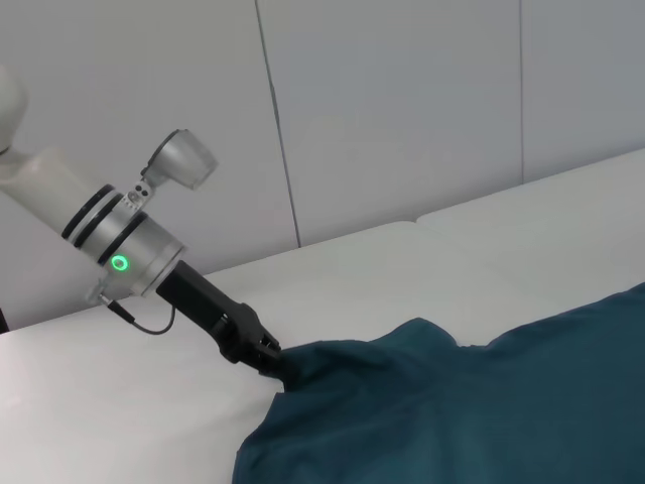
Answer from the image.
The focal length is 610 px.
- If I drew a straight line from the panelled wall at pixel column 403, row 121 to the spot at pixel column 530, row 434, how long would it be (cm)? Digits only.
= 51.1
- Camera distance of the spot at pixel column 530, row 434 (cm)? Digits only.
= 47.1
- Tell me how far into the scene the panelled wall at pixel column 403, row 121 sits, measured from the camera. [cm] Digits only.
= 86.7
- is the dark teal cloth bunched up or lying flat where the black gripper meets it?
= It's bunched up at the gripper.
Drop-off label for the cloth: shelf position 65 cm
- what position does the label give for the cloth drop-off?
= The label puts the drop-off at shelf position 65 cm.
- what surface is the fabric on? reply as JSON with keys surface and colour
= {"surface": "table", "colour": "white"}
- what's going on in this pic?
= A white and silver robot arm with a black gripper is at the corner of a dark teal cloth on a white table, with pale panels behind.
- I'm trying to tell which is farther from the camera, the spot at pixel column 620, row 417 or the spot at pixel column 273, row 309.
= spot at pixel column 273, row 309
